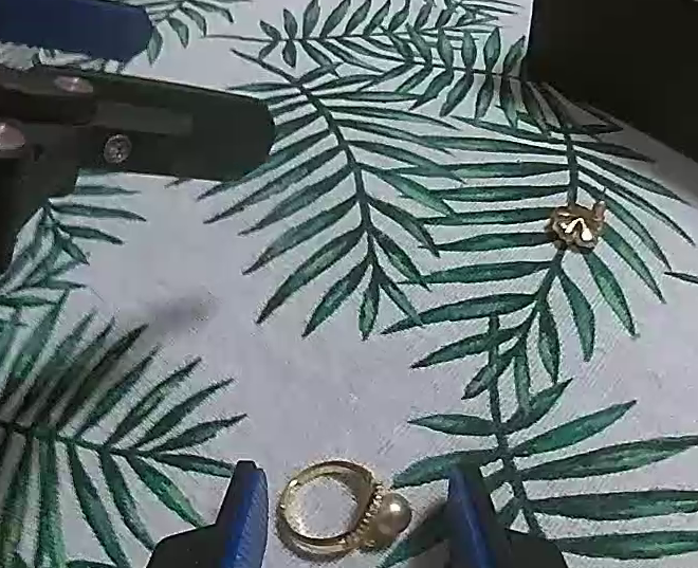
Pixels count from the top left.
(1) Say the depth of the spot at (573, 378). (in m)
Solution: 0.146 metres
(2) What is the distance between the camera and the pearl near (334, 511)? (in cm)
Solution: 12.6 centimetres
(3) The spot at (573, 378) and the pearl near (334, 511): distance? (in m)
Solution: 0.064 metres
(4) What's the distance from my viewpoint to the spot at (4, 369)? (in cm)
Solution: 15.1 centimetres
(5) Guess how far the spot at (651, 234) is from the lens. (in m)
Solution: 0.178 metres
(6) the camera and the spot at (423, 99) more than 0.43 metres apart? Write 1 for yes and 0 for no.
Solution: 0
